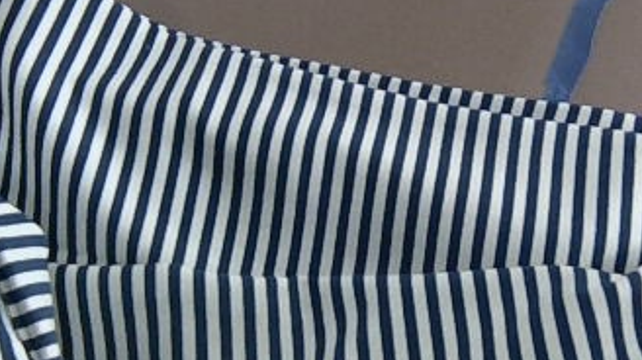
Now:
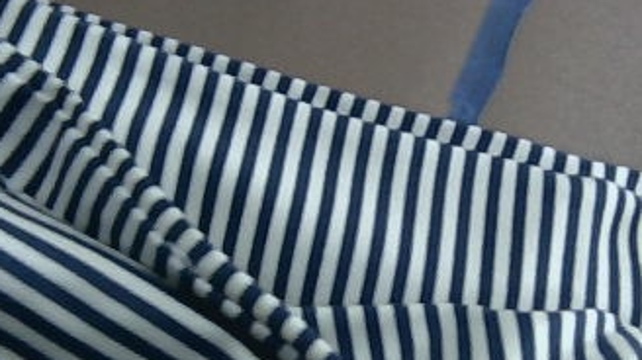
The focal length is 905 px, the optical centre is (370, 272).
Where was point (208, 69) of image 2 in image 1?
[344, 81]
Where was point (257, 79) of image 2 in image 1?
[383, 85]
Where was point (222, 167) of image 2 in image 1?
[358, 153]
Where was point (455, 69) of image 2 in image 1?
[546, 60]
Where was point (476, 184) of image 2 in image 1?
[567, 151]
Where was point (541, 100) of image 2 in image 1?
[623, 77]
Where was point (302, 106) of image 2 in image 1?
[419, 102]
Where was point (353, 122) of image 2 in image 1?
[461, 110]
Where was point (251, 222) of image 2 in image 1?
[383, 193]
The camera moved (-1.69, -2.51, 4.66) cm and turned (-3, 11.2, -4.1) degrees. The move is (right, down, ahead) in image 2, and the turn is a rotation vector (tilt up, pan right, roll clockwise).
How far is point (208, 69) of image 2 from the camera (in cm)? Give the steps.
Same point in image 1: (344, 81)
Lens distortion: small
With the camera's turn undone = (344, 81) rotated by (3, -11.2, 4.1) degrees = (178, 18)
Shift in y = 18 - 69 = -51 px
Pixels from centre = 18 - 272 = -254 px
Depth = (focal length × move down - pixels from centre × move ahead) / shift = (905 × (-2.51) - (-254) × 4.66) / (-51) = (-2271.55 - (-1183.64)) / (-51) = -1087.91 / (-51) = 21.3 cm
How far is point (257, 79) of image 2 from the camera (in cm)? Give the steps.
Same point in image 1: (383, 85)
Lens distortion: small
With the camera's turn undone = (383, 85) rotated by (3, -11.2, 4.1) degrees = (219, 27)
Shift in y = 27 - 79 = -52 px
Pixels from centre = 27 - 272 = -245 px
Depth = (focal length × move down - pixels from centre × move ahead) / shift = (905 × (-2.51) - (-245) × 4.66) / (-52) = (-2271.55 - (-1141.7)) / (-52) = -1129.85 / (-52) = 21.7 cm
